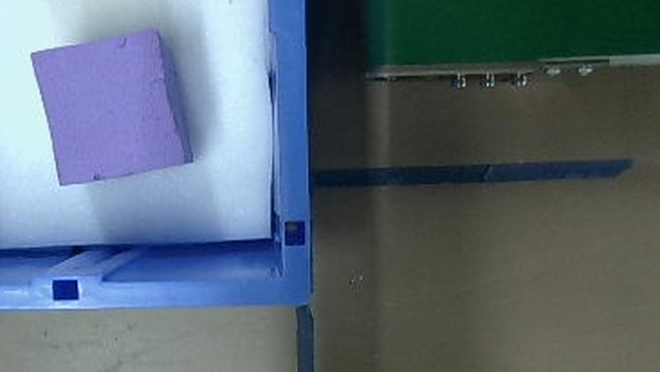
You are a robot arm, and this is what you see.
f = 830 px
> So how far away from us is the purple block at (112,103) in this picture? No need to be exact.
0.38 m
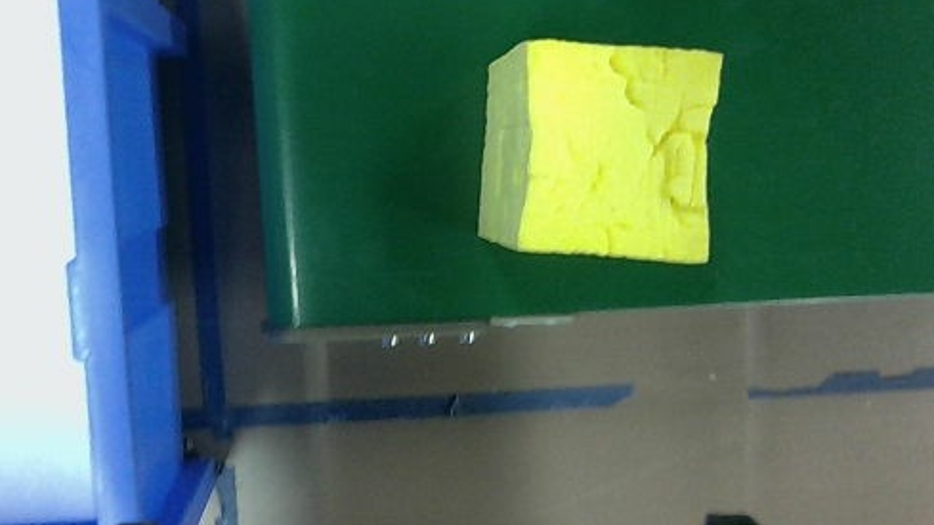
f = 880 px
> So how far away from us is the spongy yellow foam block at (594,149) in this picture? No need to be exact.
0.26 m
